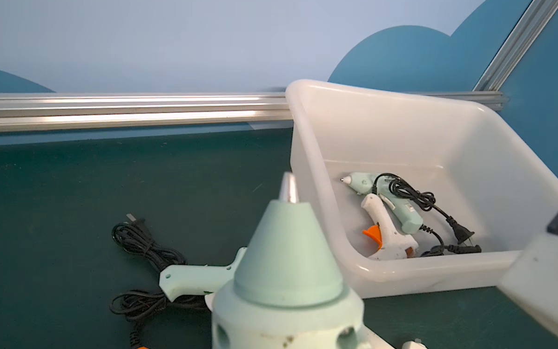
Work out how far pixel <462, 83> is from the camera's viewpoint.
Roughly 63.8 centimetres.
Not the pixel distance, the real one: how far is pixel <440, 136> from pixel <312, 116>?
Roughly 24.7 centimetres.
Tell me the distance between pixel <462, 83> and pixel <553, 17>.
Roughly 16.5 centimetres.
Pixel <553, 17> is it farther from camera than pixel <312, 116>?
Yes.
